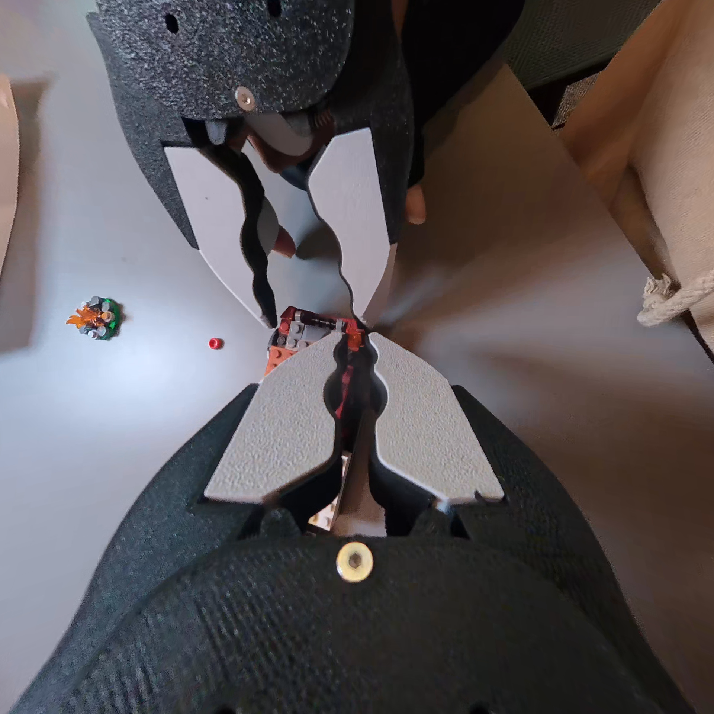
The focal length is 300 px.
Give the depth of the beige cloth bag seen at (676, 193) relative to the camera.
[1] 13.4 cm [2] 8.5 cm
1
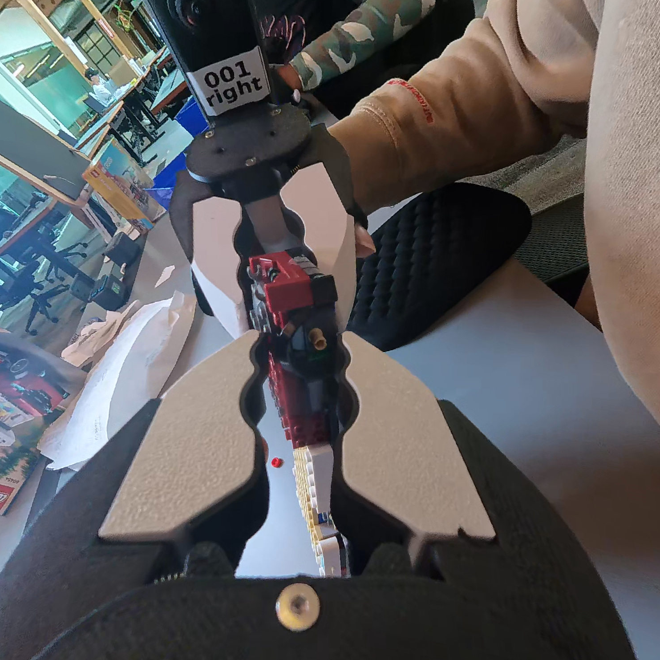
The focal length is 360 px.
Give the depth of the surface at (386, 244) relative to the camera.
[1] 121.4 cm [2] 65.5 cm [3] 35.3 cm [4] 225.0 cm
3
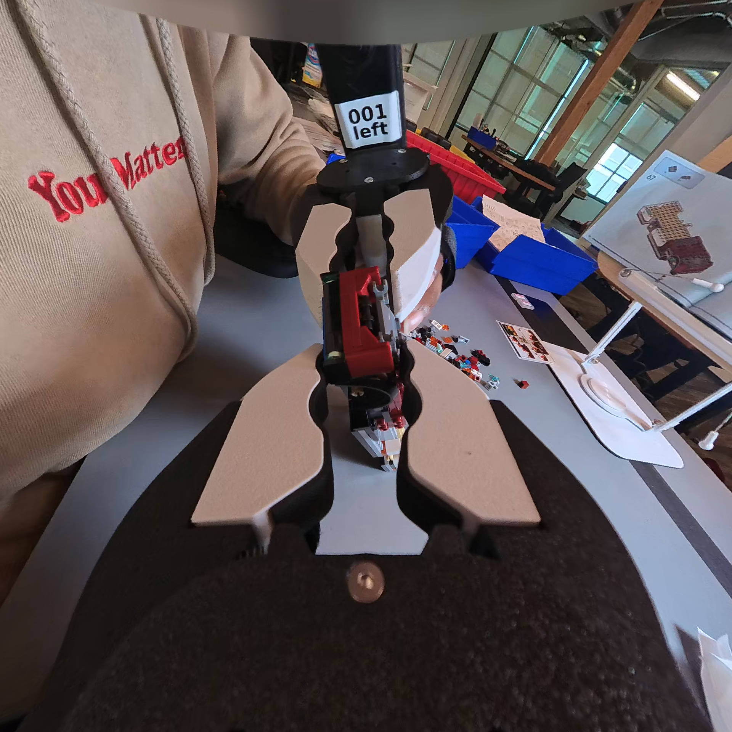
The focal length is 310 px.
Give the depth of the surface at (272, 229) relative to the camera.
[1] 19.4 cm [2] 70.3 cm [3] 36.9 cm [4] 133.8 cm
3
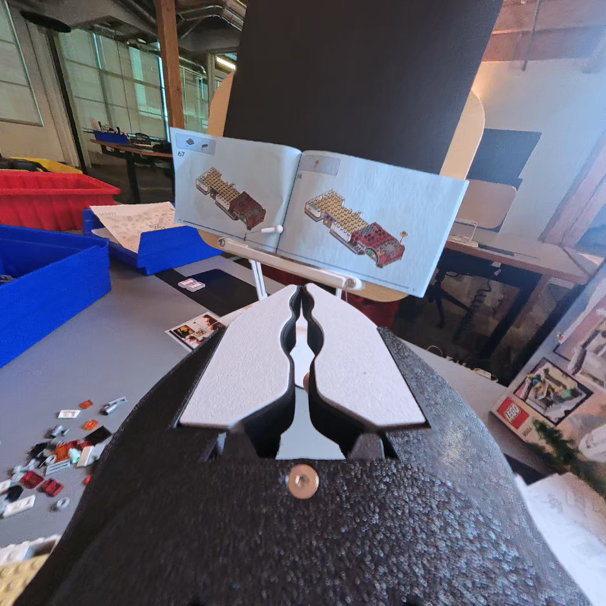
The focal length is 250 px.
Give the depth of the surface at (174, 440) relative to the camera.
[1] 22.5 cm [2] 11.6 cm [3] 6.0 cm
3
